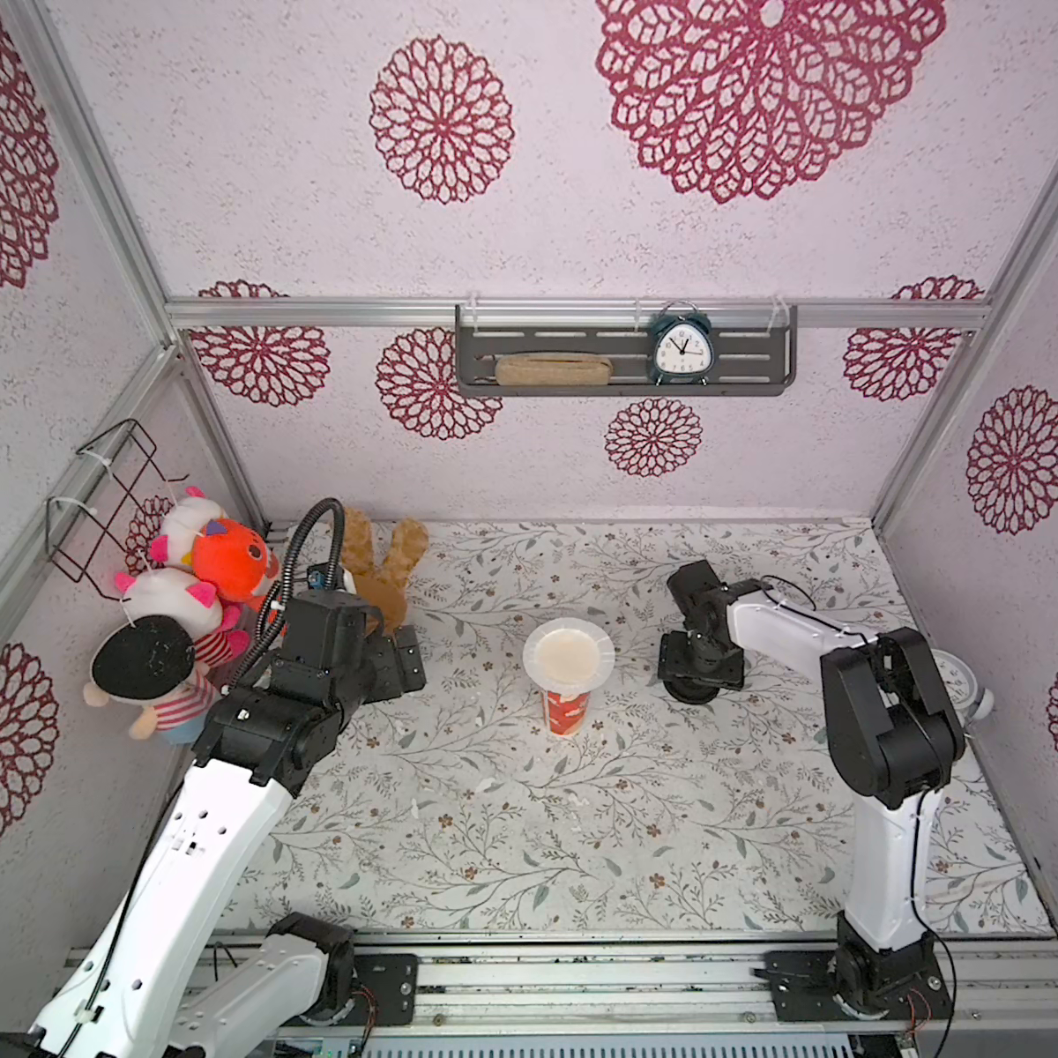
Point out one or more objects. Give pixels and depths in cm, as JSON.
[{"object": "red white paper cup", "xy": [566, 715], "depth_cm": 89.9}, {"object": "pink white pig plush", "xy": [211, 623], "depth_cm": 88.9}, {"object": "aluminium base rail", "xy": [994, 984], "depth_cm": 77.2}, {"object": "teal alarm clock", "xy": [681, 348], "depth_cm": 91.4}, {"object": "orange red plush toy", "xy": [224, 550], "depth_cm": 88.8}]
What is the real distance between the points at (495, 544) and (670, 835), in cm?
58.9
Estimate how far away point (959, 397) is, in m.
1.040
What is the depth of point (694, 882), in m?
0.836
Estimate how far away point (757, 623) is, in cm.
70.4
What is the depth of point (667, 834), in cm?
87.5
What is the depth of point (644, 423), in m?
1.131
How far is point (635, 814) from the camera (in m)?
0.889
